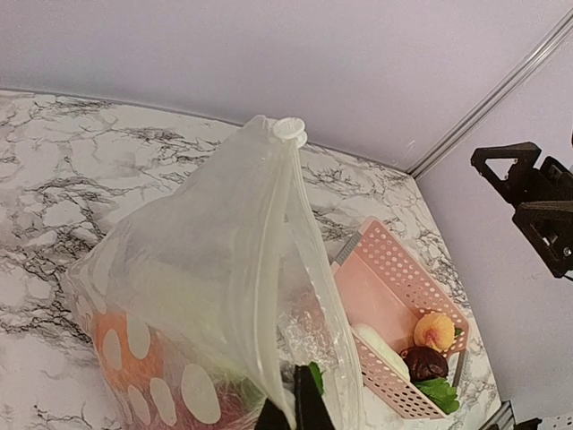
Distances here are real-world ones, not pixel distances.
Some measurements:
Input: What's the spatial distance between the spot at (474,262) and the spot at (195,52)?
Output: 80.8cm.
Input: Need the farther of the spot at (124,81) and the spot at (123,22) from the camera.
Output: The spot at (124,81).
Input: Estimate how far from the lens the spot at (208,138) is.
Output: 51.6cm.
Input: Along the viewing direction, how far away is the spot at (101,408)?
Output: 22.6cm.
Input: how much deeper in the frame is the spot at (474,262) than the spot at (195,52)
Output: 25.2cm.
Input: How far does the spot at (141,146) lie from the point of view of this shot?
Output: 43.1cm.
